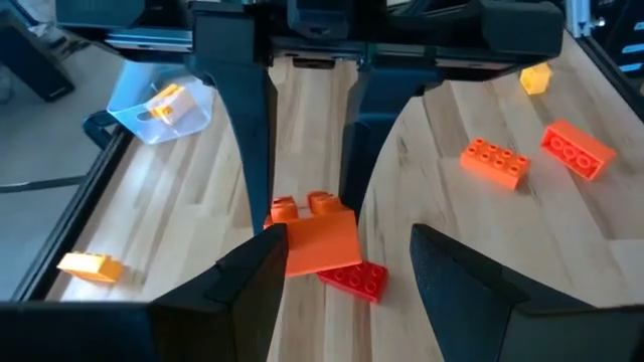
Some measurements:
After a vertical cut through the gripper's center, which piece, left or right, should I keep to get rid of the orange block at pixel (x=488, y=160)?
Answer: Left
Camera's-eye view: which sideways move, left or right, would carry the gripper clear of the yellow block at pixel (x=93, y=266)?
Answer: Right
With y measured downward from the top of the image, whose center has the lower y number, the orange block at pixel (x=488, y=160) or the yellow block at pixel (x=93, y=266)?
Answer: The orange block
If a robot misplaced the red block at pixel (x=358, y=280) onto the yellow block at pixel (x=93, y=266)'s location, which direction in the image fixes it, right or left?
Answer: Right
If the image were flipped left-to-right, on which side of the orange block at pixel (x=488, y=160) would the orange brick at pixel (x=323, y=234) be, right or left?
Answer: Right
